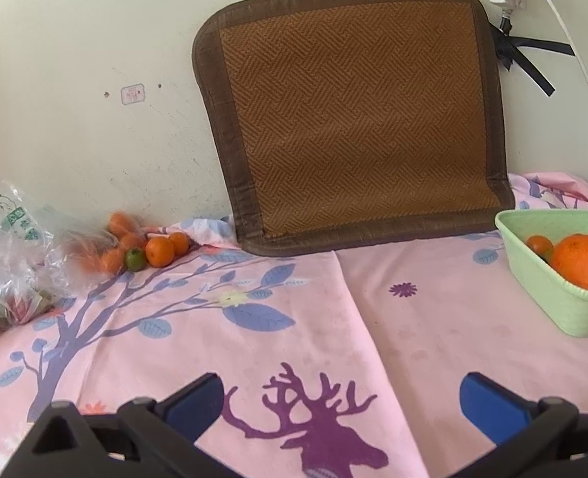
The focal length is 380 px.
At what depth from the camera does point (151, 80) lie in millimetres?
431

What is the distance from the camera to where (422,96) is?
17.18 inches

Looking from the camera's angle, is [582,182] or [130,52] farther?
[582,182]

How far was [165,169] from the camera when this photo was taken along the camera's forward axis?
0.481m

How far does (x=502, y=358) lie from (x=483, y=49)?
0.400 metres

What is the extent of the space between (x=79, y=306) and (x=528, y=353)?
1.445 feet

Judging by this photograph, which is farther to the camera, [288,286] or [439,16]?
[439,16]

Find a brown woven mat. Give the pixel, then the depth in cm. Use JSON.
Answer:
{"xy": [358, 112], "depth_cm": 44.7}

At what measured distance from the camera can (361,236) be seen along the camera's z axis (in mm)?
434

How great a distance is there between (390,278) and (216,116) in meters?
0.288

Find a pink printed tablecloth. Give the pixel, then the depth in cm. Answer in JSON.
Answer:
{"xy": [439, 305], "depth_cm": 29.6}

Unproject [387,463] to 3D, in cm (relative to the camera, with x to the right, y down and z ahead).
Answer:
(4.8, 12.1, 17.4)

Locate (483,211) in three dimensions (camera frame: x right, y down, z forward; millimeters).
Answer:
(243, -41, 445)

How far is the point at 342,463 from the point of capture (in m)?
0.178

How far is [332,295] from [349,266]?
5.0 centimetres

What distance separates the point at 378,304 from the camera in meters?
0.309

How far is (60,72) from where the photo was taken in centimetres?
40.7

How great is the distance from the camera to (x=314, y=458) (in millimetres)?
183

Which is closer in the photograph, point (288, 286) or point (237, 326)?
point (237, 326)
